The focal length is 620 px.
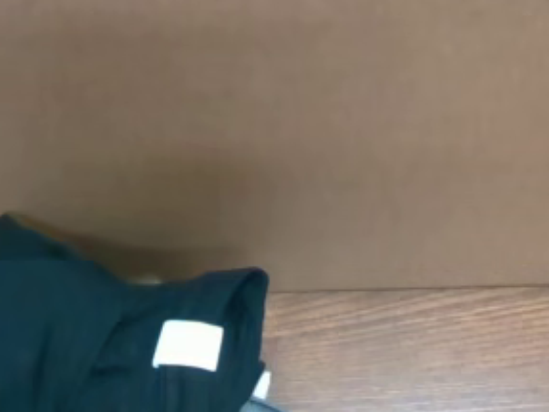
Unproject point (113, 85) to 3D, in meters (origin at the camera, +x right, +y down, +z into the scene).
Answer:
(-0.084, -0.063, 0.343)

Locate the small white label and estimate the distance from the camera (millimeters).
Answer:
(186, 347), 353 millimeters

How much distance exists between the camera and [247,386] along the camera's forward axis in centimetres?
36.7

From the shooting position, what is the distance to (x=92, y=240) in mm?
488

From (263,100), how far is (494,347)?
34.2cm

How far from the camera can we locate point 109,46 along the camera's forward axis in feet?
1.051

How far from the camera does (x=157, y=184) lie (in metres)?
0.424

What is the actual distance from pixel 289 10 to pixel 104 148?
6.08 inches

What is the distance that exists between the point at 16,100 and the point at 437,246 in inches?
12.87

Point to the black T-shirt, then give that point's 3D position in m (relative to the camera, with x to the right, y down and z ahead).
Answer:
[14, 411], at (-0.144, 0.115, 0.357)

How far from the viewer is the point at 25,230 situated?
16.69 inches

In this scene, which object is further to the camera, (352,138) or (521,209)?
(521,209)

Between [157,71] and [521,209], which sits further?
[521,209]

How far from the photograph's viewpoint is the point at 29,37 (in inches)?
12.43

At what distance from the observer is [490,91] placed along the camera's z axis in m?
0.347

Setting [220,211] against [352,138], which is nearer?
[352,138]

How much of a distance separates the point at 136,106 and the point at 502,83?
20.4cm

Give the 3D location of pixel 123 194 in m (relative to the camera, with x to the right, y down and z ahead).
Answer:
(-0.100, -0.007, 0.433)

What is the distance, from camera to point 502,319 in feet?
1.857
